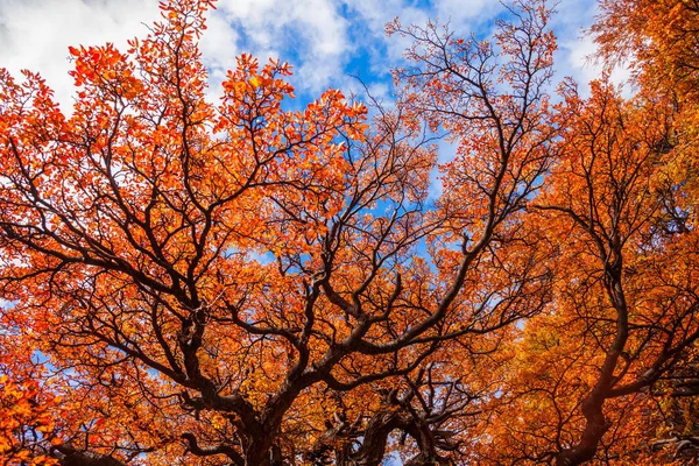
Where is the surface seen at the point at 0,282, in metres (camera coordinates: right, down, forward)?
(-7.75, 1.10, 8.95)

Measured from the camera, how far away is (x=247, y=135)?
7074 millimetres

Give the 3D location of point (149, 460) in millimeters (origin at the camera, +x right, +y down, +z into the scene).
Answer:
(-7744, 8828, 15617)

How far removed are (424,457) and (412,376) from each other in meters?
2.81

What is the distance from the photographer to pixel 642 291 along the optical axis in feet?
36.9

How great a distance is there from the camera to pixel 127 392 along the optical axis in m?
11.6

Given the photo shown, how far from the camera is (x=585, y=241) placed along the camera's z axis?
11859mm

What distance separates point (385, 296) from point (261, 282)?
200 inches

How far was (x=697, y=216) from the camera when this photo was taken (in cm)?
1073

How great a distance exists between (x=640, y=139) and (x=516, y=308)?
6.26 metres

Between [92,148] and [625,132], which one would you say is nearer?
[92,148]

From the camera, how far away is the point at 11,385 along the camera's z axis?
7.91m

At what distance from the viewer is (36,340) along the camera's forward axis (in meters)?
9.91

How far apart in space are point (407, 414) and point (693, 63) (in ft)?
41.4

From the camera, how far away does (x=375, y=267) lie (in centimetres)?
867

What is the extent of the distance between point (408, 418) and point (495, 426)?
4507 millimetres

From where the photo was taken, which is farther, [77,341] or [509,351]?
[509,351]

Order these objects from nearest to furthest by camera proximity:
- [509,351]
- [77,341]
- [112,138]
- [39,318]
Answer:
[112,138]
[39,318]
[77,341]
[509,351]

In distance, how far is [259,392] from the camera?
11.3m

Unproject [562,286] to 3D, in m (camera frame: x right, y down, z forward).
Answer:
(7.06, 1.76, 13.38)

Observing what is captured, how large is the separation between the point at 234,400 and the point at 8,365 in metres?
8.12

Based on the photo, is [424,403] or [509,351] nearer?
[424,403]

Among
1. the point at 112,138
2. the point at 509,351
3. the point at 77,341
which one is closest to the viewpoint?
the point at 112,138
